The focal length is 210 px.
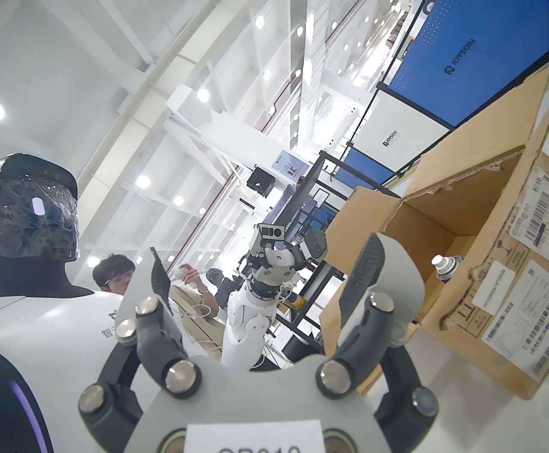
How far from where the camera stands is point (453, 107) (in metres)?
2.08

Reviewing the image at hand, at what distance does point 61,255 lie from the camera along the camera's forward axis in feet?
1.20

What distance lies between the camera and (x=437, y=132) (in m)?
2.41

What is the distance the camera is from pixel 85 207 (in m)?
3.61

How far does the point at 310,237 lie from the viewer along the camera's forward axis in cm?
36.7

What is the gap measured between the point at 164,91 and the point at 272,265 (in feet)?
14.29

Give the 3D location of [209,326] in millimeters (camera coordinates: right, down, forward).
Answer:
(-274, 477, 973)

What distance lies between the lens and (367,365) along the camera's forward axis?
61 millimetres

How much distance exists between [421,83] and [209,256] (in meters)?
6.31

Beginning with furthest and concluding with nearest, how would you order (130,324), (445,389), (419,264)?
(419,264), (445,389), (130,324)

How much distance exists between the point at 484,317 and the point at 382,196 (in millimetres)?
381

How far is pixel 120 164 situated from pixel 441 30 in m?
4.60

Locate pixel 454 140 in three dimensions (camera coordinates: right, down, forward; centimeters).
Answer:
(35.4, -15.9, 36.5)

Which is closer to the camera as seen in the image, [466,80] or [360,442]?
[360,442]

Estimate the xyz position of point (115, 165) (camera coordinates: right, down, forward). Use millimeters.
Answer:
(-2688, -1049, 3564)

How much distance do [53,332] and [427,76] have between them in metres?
3.12

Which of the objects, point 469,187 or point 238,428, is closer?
point 238,428

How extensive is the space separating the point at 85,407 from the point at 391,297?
4.15 inches

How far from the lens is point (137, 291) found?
0.09m

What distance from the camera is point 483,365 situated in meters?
0.18

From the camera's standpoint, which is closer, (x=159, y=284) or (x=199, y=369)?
(x=199, y=369)

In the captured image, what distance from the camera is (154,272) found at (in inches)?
3.79

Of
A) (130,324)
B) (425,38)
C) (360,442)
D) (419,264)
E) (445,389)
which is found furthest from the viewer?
(425,38)
